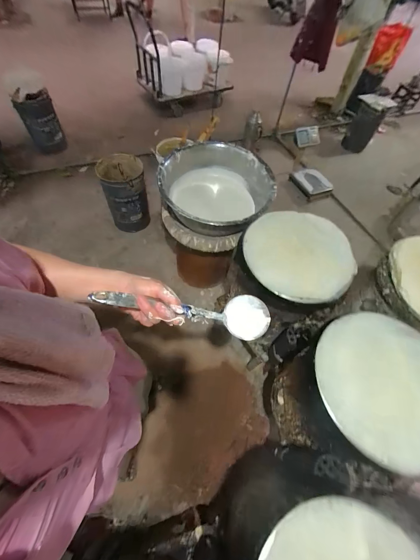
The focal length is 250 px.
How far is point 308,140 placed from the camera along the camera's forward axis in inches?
86.81

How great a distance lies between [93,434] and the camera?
1.119 ft

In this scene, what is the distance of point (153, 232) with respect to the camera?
1960 mm

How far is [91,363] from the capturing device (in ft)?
0.79

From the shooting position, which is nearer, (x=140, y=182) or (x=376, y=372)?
(x=376, y=372)

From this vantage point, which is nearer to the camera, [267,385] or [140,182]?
[267,385]

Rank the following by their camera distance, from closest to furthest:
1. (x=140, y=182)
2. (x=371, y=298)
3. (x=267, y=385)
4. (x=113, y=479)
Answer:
(x=113, y=479)
(x=371, y=298)
(x=267, y=385)
(x=140, y=182)

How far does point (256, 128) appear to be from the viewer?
2.46 meters

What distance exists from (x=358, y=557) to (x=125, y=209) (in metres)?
1.80

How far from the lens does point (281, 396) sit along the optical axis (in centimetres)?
91.7

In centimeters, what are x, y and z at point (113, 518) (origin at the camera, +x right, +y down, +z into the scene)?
(-40.5, 99.8, 102.7)

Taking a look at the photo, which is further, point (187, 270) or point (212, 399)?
point (187, 270)

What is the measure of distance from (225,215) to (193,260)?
12.55 inches

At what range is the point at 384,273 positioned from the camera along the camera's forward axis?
91.4cm

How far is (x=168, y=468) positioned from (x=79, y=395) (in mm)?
1164

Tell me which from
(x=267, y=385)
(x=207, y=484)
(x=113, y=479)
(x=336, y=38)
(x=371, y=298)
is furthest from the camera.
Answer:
(x=336, y=38)

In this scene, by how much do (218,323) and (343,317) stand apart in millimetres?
922

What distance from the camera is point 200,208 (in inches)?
50.63

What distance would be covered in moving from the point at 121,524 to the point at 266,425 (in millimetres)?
745

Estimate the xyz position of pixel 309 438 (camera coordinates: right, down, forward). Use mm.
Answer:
(315, 503, 777)

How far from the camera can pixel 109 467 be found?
43.7 centimetres

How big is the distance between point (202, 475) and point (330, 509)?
78.0cm

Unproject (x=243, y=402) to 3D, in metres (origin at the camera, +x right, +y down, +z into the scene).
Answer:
(0.169, 0.614, 1.233)
